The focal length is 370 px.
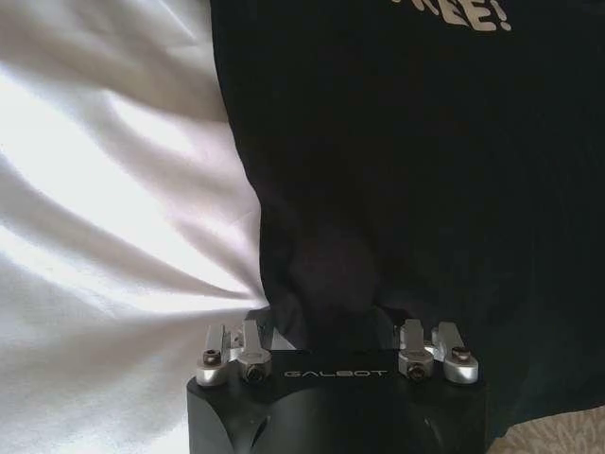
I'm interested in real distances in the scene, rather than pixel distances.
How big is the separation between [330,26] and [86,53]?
154 mm

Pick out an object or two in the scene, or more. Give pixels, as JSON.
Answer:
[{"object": "T-shirt", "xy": [415, 160]}]

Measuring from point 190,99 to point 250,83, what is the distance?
5.7cm

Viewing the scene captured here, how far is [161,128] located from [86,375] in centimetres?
12.1

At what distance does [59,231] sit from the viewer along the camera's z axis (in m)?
0.168

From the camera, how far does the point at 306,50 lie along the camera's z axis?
24.3cm

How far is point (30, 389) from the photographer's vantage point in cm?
15.4

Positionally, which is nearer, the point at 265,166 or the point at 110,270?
the point at 110,270

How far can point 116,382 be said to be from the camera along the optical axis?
167mm

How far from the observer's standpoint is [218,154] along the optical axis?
20.1cm

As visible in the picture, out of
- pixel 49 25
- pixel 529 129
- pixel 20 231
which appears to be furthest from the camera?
pixel 529 129

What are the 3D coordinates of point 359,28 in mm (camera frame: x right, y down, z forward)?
(40, -146, 266)

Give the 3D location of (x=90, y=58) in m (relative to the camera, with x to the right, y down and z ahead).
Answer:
(-0.110, -0.089, 0.189)

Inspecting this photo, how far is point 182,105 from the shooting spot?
7.91 inches

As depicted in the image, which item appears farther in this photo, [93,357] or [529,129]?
[529,129]

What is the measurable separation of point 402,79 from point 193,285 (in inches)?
8.32

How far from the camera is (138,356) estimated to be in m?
0.173

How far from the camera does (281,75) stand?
257 mm
